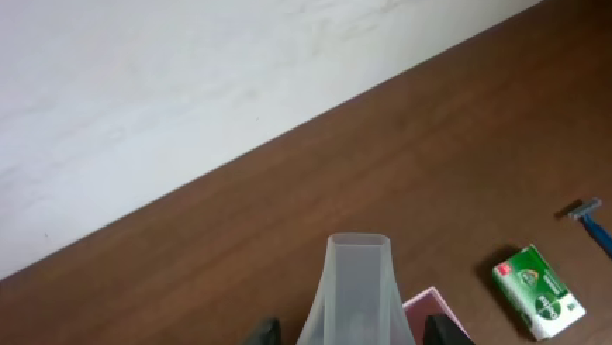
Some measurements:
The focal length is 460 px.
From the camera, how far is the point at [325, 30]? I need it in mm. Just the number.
516
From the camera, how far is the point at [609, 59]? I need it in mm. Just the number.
648
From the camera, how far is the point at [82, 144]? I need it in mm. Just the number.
465
